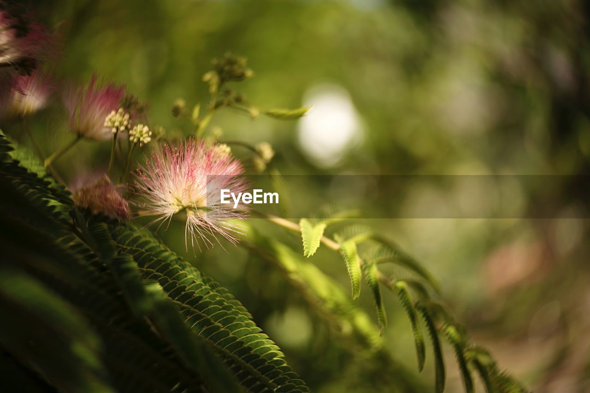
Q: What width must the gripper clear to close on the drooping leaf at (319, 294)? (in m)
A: about 0.018 meters
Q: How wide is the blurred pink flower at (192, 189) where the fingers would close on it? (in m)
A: about 0.043 meters
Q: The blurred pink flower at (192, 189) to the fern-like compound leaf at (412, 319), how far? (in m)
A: about 0.101 meters
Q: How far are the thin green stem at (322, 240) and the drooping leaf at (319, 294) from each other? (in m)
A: about 0.051 meters
